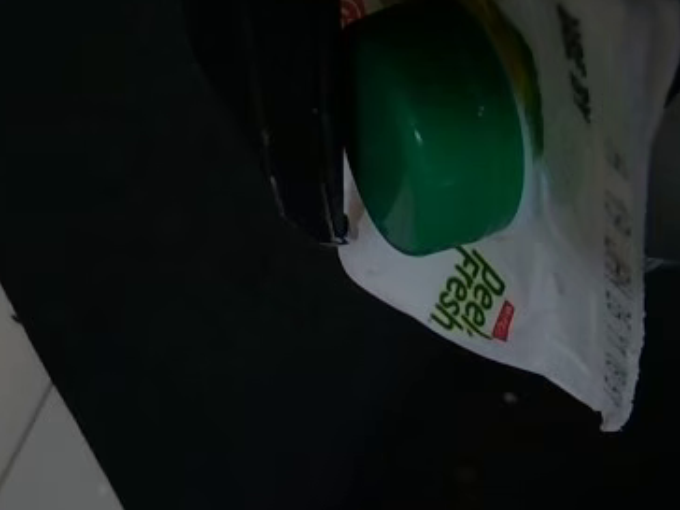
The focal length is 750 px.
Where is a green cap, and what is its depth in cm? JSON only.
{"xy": [438, 126], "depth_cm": 7.2}
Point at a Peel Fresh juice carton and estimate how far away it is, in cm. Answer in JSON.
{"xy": [514, 212], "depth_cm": 8.3}
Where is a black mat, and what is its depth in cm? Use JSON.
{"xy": [236, 417], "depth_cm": 67.9}
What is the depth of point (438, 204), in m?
0.077
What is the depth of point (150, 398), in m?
0.691
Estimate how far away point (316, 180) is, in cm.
8.1
